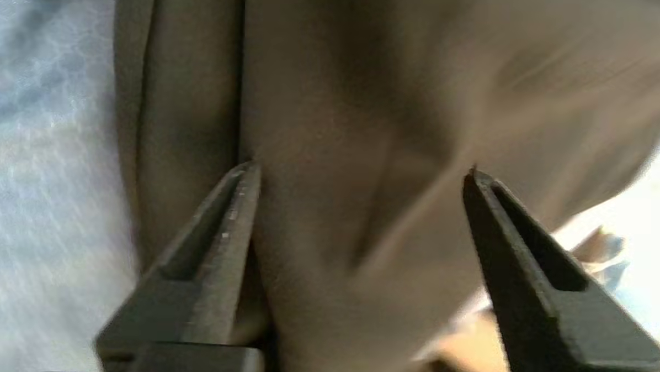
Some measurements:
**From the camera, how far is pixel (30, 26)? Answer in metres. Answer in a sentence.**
I'd say 0.124 metres.

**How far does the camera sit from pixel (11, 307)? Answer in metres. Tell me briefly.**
0.125 metres.

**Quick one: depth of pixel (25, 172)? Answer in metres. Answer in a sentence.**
The depth is 0.118 metres.

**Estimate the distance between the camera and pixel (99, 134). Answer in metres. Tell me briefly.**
Depth: 0.129 metres.

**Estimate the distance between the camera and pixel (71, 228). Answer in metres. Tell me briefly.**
0.129 metres.

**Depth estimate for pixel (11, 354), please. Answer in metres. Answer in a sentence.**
It's about 0.130 metres away.

